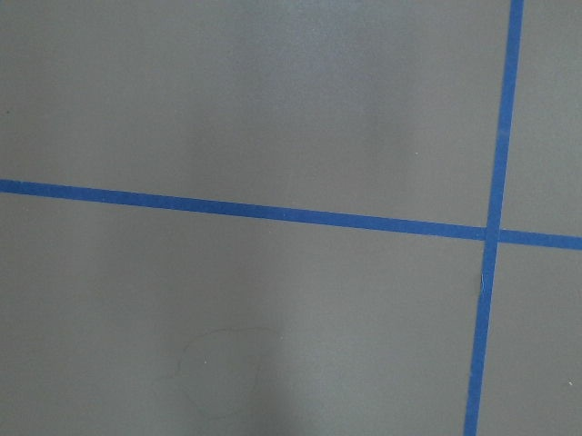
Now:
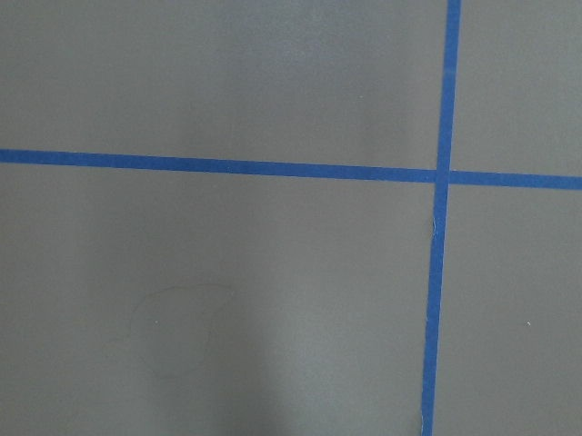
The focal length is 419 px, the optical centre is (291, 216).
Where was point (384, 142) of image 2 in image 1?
[436, 198]
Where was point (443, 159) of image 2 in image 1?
[493, 218]
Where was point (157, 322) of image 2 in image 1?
[206, 362]
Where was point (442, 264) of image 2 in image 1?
[488, 321]
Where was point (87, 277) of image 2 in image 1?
[141, 314]
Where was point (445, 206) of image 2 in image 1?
[493, 264]
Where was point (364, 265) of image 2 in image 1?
[411, 317]
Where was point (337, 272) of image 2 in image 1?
[385, 323]
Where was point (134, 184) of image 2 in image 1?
[192, 227]
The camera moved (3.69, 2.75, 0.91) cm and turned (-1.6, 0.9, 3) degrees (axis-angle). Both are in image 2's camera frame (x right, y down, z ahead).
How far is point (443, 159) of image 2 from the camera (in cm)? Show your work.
Same point in image 1: (493, 218)
Lens distortion: small
Without the rotation = (493, 218) rotated by (1.6, -0.9, -3) degrees = (485, 196)
Parallax in x = 485 - 443 = 42 px
Pixels from centre = 485 - 291 = 194 px
Depth = (focal length * move right - pixels from centre * move ahead) / parallax = (419 * 3.69 - 194 * 0.91) / 42 = (1546.11 - 176.54) / 42 = 1369.57 / 42 = 32.6 cm
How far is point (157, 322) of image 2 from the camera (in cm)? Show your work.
Same point in image 1: (206, 362)
Lens distortion: small
Without the rotation = (206, 362) rotated by (1.6, -0.9, -3) degrees = (207, 354)
Parallax in x = 207 - 157 = 50 px
Pixels from centre = 207 - 291 = -84 px
Depth = (focal length * move right - pixels from centre * move ahead) / parallax = (419 * 3.69 - (-84) * 0.91) / 50 = (1546.11 - (-76.44)) / 50 = 1622.55 / 50 = 32.5 cm
